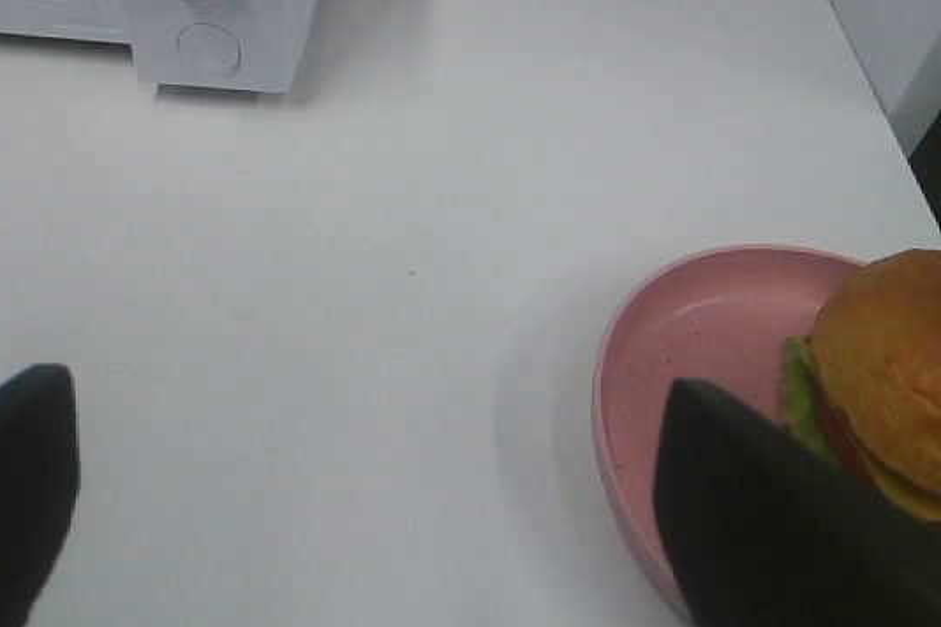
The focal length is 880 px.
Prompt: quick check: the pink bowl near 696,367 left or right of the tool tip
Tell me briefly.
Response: Confirmed: right.

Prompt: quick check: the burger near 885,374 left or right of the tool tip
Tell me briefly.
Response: Confirmed: right.

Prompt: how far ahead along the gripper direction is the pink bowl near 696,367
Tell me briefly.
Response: 241mm more.

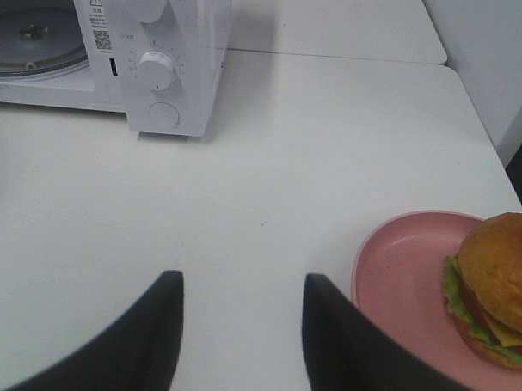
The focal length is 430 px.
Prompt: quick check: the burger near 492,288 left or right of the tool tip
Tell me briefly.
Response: Confirmed: right.

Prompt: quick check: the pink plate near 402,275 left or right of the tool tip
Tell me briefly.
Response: Confirmed: right.

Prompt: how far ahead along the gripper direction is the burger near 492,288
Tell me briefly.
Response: 157mm more.

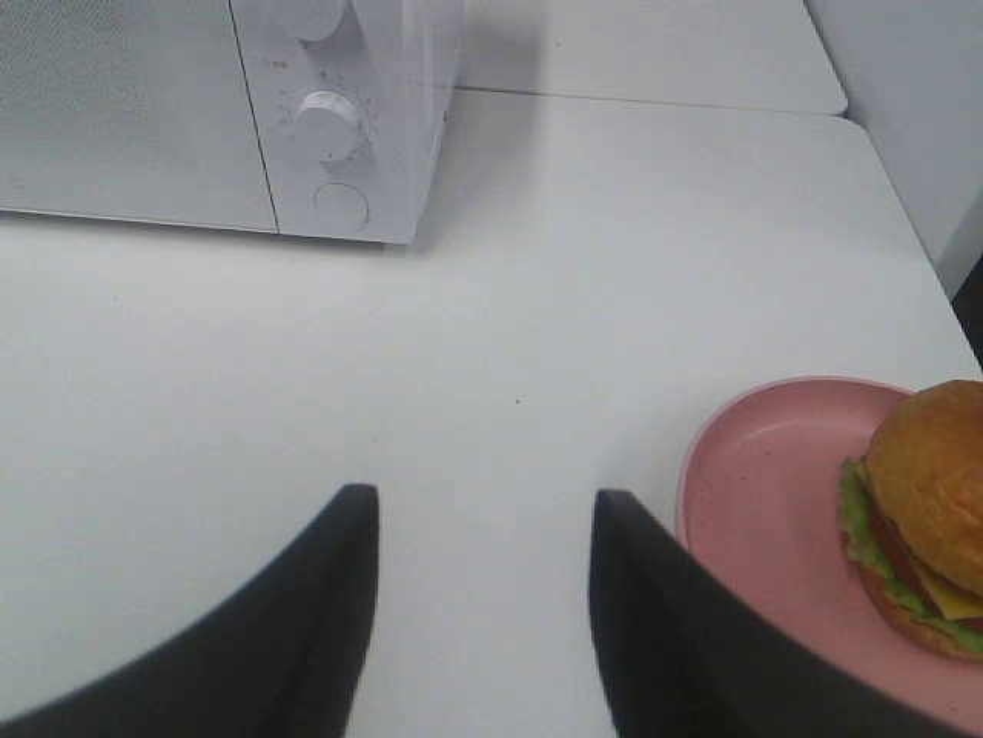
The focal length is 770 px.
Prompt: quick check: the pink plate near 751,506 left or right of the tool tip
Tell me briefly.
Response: Confirmed: right.

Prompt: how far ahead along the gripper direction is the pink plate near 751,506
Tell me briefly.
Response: 231mm more.

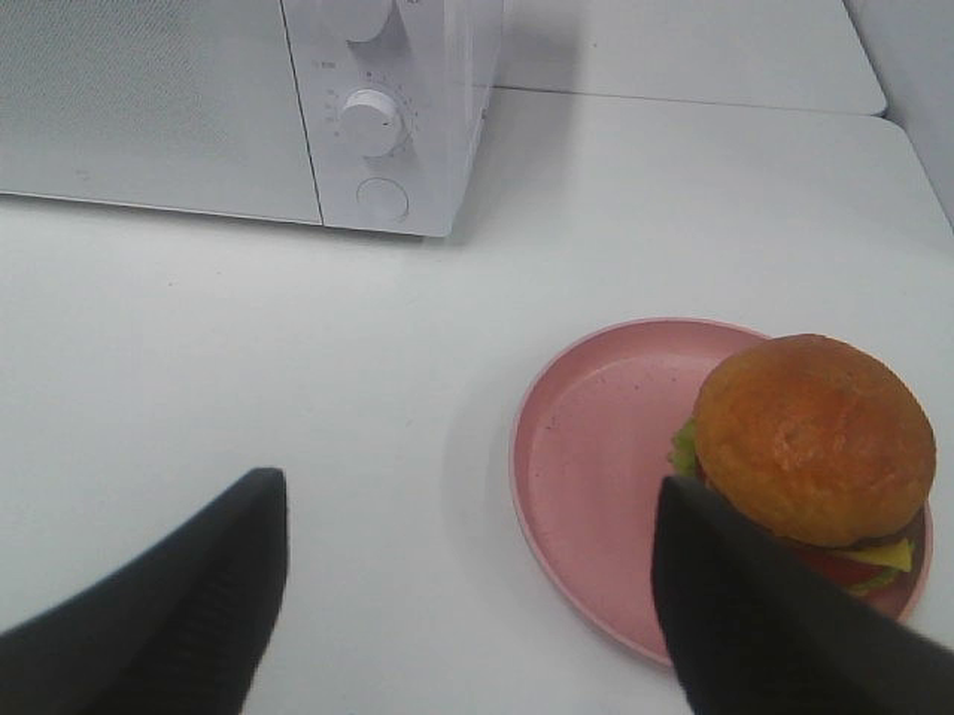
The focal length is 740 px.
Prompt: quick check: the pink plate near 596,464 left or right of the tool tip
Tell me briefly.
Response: Confirmed: right.

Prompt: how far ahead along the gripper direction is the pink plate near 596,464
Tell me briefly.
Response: 255mm more.

